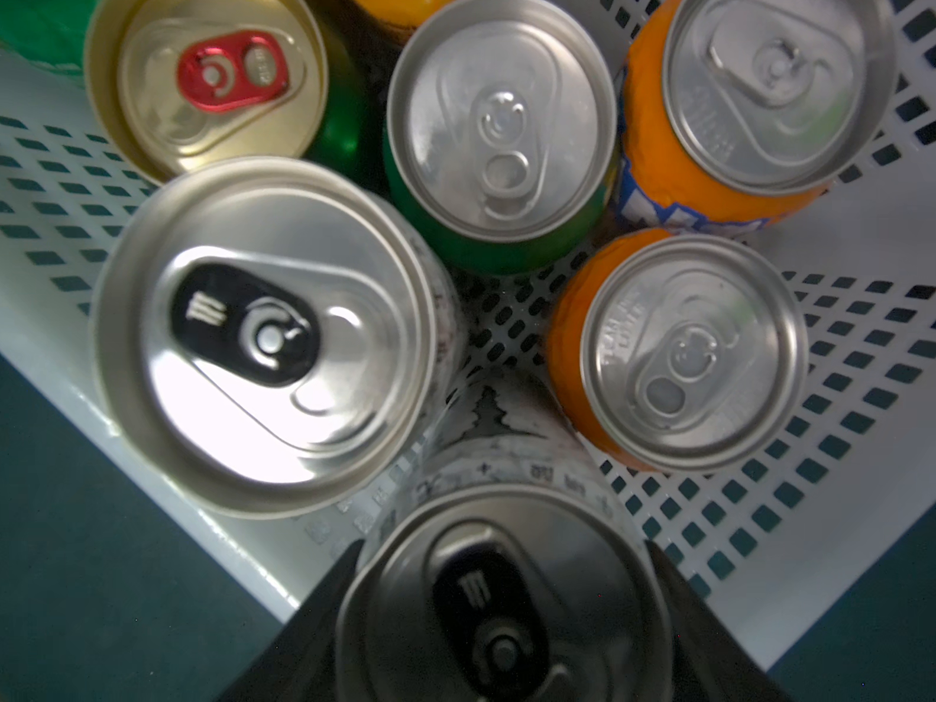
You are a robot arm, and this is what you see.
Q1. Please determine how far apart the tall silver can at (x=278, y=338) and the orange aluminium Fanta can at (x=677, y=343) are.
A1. 8.7 cm

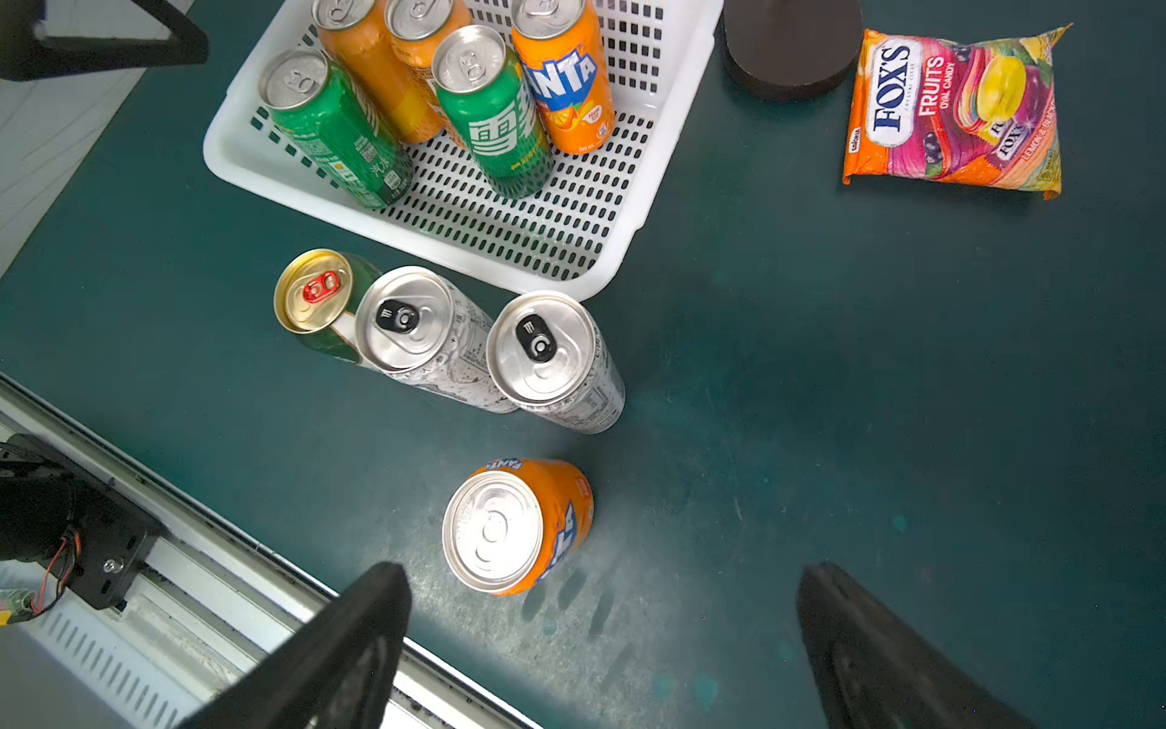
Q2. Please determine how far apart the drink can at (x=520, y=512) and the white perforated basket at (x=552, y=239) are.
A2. 24.4 cm

